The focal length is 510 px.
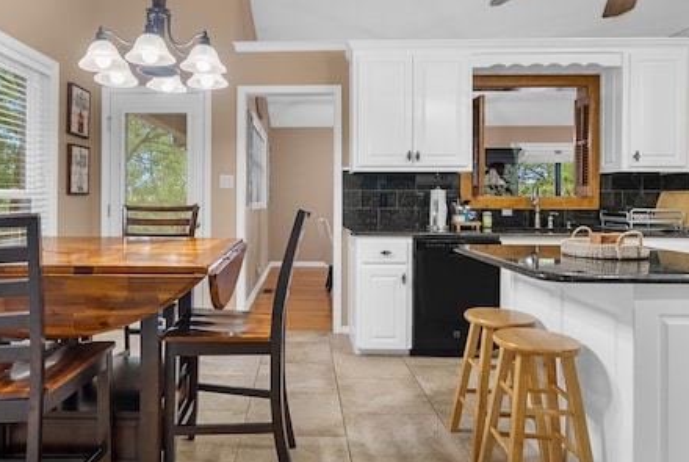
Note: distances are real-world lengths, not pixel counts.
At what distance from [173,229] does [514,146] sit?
2.87m

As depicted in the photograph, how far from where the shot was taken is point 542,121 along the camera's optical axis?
4.27 meters

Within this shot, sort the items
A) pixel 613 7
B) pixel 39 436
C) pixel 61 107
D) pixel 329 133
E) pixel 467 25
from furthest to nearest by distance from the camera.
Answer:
pixel 329 133
pixel 467 25
pixel 61 107
pixel 613 7
pixel 39 436

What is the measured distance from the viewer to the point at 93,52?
191 centimetres

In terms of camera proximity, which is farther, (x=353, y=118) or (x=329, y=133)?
(x=329, y=133)

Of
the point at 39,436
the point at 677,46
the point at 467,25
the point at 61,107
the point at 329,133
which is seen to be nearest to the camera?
the point at 39,436

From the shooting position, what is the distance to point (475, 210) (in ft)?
13.9

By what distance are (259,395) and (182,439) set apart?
0.52 meters

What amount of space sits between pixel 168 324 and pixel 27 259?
119 centimetres

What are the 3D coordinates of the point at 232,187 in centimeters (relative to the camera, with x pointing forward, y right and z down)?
(385, -88, -34)

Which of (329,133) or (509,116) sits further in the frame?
(329,133)

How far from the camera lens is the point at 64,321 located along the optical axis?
1.57m

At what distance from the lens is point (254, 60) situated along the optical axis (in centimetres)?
387

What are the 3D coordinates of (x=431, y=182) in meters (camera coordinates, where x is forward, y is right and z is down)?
(4.15, 0.68, -0.40)

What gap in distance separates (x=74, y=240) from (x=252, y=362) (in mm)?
1449

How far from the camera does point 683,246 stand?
3870 mm

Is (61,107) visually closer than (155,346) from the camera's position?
No

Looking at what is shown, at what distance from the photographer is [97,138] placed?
12.1ft

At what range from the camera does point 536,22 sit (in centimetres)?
454

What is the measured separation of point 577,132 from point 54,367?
13.4 feet

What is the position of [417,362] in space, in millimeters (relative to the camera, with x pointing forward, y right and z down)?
(3475, 463, 856)

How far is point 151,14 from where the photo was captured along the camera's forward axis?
199 centimetres

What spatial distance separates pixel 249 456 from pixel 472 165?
2746mm
